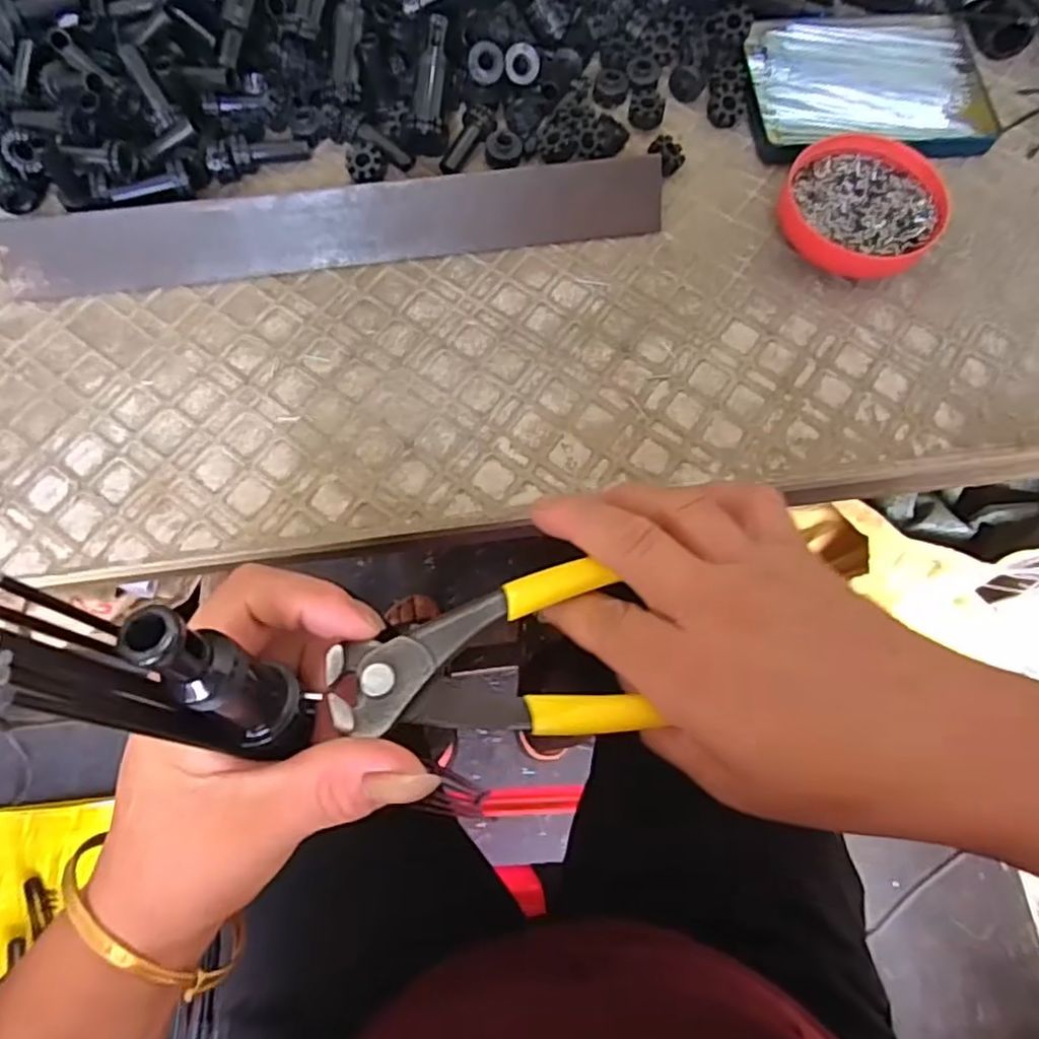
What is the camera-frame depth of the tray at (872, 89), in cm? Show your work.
Edge pixels: (749, 105), (990, 97)
Physical span parallel to the image plane ≈ 13.6 cm
Span in the image = √((990 - 749)² + (105 - 97)²) = 241 px
Focal length ≈ 680 px
Depth = focal length · physical span / span in the image = 680 · 13.6 / 241 = 38.4 cm
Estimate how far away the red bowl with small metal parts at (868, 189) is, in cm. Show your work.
Edge pixels: (776, 207), (950, 207)
Physical span parallel to the image plane ≈ 8.8 cm
Span in the image = 950 - 776 = 174 px
Depth = focal length · physical span / span in the image = 680 · 8.8 / 174 = 34.4 cm
